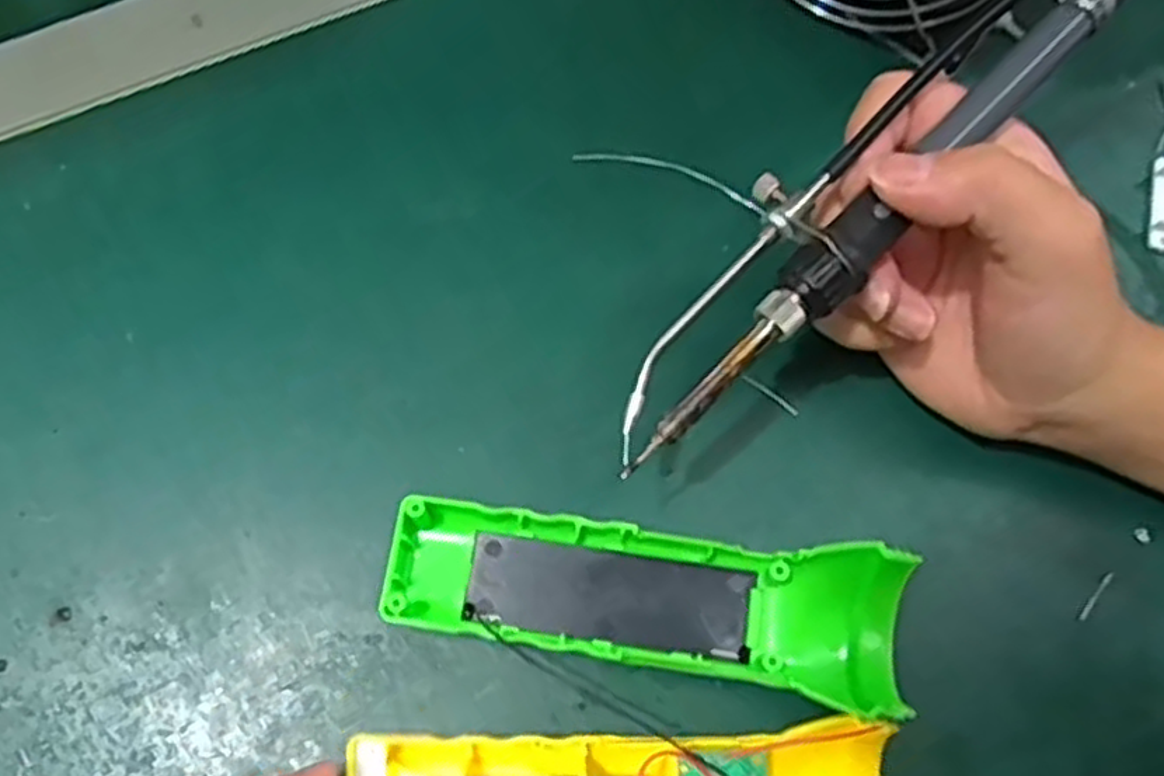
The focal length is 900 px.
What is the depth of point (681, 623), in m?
0.275
